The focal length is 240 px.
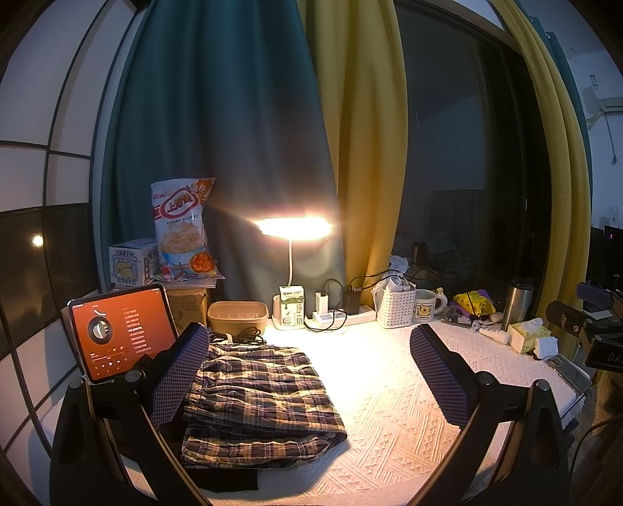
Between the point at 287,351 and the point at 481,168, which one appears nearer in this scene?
the point at 287,351

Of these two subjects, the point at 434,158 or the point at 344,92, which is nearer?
the point at 344,92

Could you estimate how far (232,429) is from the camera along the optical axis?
269 millimetres

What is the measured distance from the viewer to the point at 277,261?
66.3 centimetres

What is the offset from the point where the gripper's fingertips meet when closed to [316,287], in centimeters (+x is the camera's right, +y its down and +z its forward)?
(2.1, 5.3, 56.6)

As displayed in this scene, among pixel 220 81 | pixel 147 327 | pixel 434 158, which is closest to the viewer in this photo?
pixel 147 327

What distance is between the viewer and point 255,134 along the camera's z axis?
0.558 meters

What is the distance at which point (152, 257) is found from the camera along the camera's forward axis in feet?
1.814

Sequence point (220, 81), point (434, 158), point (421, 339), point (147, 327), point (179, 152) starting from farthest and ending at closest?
point (434, 158) → point (179, 152) → point (220, 81) → point (147, 327) → point (421, 339)

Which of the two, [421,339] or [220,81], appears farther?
[220,81]

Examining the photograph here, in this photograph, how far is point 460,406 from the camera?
58 millimetres

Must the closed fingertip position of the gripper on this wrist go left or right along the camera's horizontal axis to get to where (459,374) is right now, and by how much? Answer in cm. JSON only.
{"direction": "right", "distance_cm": 5.3}

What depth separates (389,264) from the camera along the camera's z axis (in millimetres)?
738

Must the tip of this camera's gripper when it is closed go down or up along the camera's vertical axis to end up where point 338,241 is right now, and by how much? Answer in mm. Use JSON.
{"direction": "up", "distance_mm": 77}

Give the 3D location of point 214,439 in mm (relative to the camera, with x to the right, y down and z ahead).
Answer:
(-135, 260, 249)

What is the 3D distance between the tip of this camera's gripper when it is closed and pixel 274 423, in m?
0.258

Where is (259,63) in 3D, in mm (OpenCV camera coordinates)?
(-140, -540, 497)

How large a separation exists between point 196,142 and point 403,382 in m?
0.805

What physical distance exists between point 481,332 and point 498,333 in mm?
65

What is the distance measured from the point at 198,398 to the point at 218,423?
56 millimetres

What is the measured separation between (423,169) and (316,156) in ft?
2.083

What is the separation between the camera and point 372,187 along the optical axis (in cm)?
61.8

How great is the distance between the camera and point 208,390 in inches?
12.77

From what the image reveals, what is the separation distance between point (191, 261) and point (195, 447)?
1.510ft

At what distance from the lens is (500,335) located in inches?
18.45

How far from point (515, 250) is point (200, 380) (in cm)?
121.3

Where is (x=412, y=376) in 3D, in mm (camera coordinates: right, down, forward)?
(218, 253, 431)
